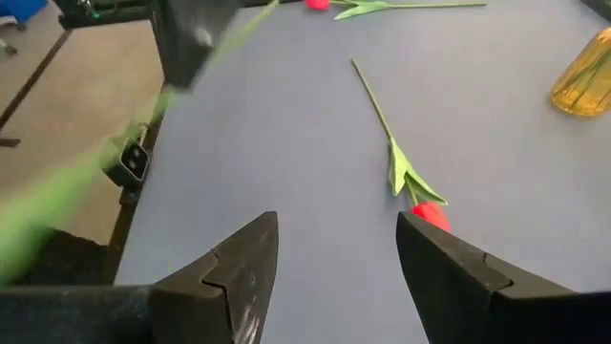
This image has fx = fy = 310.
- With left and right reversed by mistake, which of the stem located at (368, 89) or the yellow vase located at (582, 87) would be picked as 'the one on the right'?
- The stem
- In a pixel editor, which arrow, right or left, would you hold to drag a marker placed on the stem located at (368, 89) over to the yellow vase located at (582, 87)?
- Right
